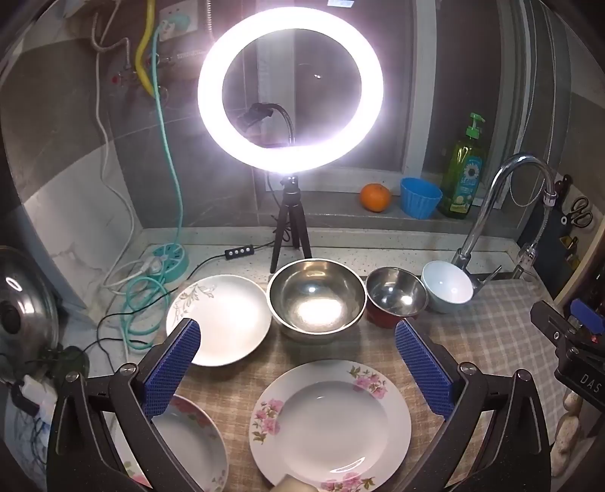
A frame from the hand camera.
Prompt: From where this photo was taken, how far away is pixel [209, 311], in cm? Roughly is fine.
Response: 38 cm from the camera.

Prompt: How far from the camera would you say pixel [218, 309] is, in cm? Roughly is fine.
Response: Approximately 39 cm.

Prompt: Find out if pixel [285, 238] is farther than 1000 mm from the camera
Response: No

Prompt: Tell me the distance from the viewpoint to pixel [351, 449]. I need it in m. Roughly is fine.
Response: Close to 0.21 m.

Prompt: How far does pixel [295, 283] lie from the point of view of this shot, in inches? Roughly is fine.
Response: Close to 15 in.

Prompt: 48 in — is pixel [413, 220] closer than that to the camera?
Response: Yes

